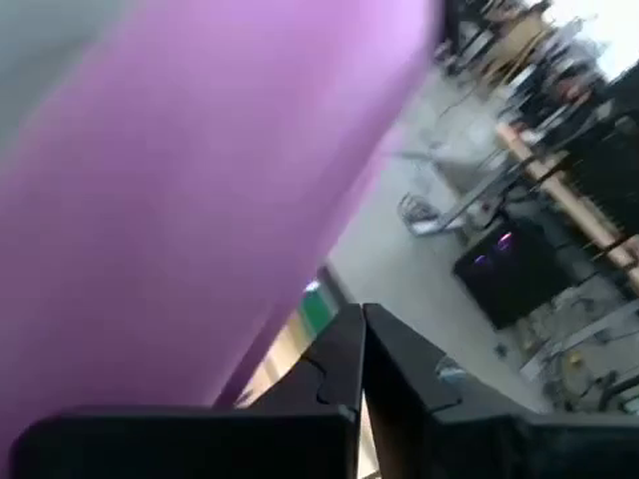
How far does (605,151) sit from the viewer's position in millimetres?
1977

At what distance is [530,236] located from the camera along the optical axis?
7.560 feet

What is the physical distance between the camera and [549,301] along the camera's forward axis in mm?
2278

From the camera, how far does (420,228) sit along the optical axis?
2695 mm

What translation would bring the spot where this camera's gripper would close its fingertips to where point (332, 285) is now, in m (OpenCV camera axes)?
(0.006, 0.043, 0.469)

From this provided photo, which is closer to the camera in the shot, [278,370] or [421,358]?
[421,358]

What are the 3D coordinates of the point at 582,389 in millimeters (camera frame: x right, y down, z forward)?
(1546, 882, 2502)

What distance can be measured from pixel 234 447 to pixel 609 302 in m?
2.721

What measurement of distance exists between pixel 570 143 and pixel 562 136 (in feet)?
0.454

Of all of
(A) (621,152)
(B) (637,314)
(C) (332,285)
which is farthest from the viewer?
(B) (637,314)

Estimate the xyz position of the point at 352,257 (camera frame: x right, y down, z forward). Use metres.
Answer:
(0.161, 0.090, 2.139)

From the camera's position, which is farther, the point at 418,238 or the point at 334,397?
the point at 418,238

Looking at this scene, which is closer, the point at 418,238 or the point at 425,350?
the point at 425,350

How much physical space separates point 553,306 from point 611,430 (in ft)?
9.212

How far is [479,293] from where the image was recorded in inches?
98.69

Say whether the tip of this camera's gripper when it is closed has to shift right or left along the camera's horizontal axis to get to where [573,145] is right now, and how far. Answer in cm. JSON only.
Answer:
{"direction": "right", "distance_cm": 121.8}

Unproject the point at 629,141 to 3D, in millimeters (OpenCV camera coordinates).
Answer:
(1397, -441, 1926)

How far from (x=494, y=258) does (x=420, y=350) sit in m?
2.560

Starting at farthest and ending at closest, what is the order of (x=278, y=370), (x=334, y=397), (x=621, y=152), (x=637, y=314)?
1. (x=637, y=314)
2. (x=621, y=152)
3. (x=278, y=370)
4. (x=334, y=397)

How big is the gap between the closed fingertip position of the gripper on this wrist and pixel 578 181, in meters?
2.329

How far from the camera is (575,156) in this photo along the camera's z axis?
80.99 inches

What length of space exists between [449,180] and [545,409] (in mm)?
1851

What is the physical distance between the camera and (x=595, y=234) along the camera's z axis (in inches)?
77.09

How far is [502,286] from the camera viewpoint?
241.8 cm

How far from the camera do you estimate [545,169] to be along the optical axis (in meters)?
2.093

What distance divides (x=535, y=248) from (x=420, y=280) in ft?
2.080

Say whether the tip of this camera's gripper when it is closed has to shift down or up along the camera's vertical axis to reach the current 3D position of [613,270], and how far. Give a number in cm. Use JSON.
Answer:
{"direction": "down", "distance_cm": 12.7}
